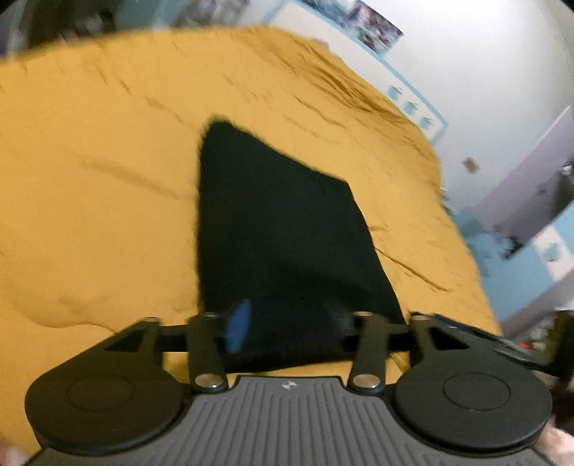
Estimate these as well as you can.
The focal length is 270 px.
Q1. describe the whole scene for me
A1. A dark piece of fabric lies on a mustard-yellow cloth surface, with a black two-fingered gripper at the bottom of the view. The yellow surface ends on the right, and the background past it is blurry with mixed colours.

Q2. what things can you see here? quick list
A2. A dark cloth, a mustard-yellow cover, a black gripper and a blurry background.

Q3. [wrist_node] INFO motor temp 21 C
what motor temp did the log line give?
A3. The log gives a motor temp of 21 C.

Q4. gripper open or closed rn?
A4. It's open.

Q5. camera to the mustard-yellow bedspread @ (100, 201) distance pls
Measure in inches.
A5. about 7.3 inches

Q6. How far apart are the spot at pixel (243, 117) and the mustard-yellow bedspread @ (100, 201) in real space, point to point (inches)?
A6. about 15.4 inches

